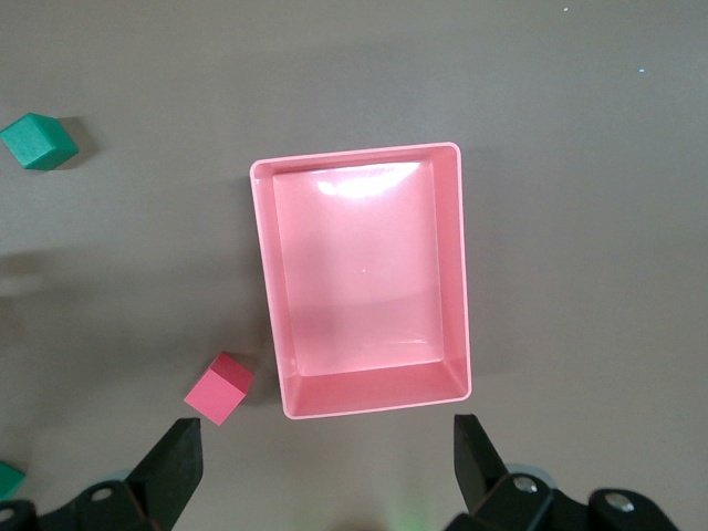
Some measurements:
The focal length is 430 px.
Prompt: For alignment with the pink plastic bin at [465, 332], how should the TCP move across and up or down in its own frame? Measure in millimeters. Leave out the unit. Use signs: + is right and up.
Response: (+152, -66)

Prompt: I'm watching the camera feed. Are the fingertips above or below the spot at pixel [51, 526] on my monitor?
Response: above

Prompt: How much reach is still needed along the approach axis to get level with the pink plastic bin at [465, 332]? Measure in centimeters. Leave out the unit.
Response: 37.1

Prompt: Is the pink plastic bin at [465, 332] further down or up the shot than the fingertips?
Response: up

